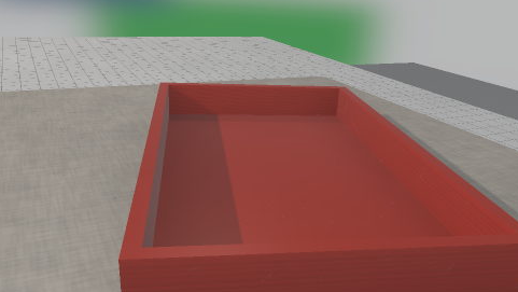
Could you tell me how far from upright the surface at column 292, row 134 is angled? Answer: 90 deg
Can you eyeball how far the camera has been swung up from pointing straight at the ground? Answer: 70 deg
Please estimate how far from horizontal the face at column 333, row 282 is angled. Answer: 90 deg
